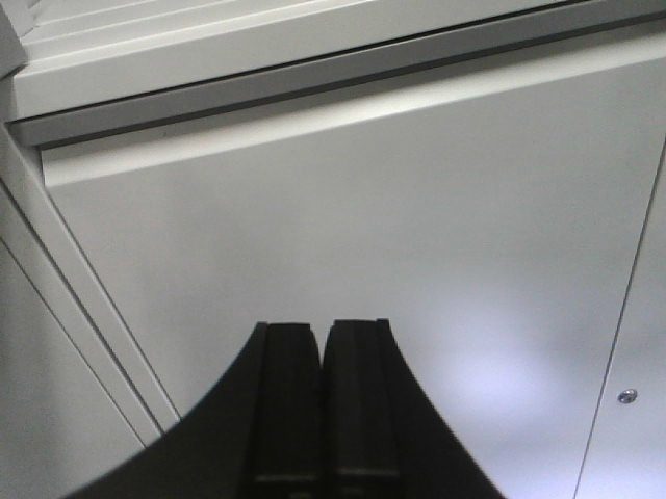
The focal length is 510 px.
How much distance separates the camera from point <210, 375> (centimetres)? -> Roughly 43.9 centimetres.
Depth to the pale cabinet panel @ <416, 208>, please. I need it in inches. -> Roughly 13.9 inches.
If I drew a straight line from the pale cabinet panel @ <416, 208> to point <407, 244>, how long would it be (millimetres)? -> Roughly 32 millimetres.
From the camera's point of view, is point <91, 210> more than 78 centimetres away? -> No.
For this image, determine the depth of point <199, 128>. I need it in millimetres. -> Roughly 313 millimetres.
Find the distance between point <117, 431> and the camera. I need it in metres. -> Roughly 0.470 metres.
